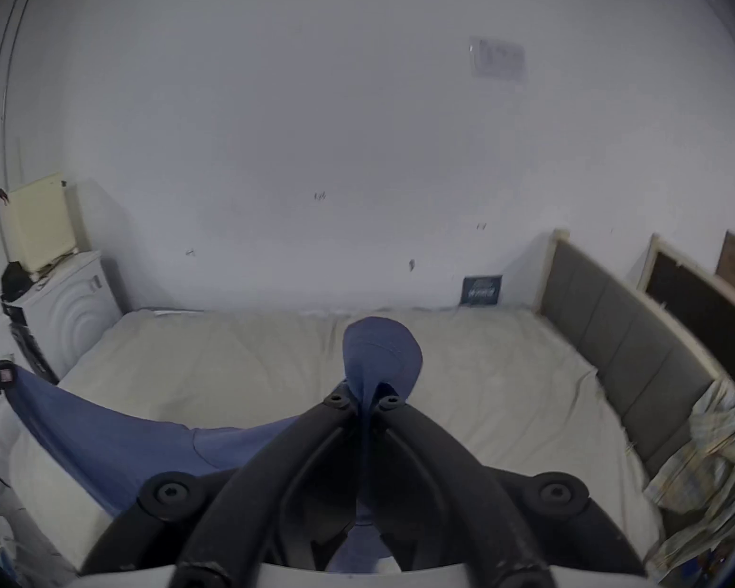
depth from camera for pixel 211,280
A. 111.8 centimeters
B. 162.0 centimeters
A. 111.8 centimeters

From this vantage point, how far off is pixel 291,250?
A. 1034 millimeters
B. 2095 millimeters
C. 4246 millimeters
A. 1034 millimeters

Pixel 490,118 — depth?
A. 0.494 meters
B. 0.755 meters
B. 0.755 meters

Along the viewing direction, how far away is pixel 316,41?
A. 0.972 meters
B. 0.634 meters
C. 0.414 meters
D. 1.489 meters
B. 0.634 meters

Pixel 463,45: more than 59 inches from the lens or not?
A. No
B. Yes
A. No

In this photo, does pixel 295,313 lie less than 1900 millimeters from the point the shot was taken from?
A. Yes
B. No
A. Yes

